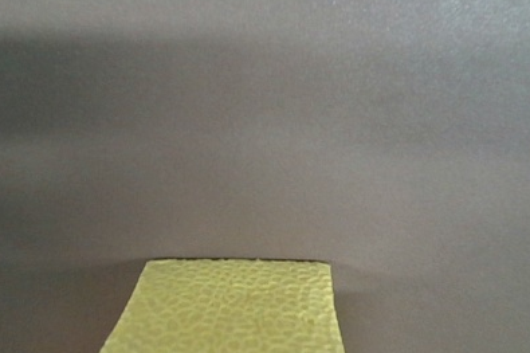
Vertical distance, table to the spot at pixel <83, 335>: 0 centimetres
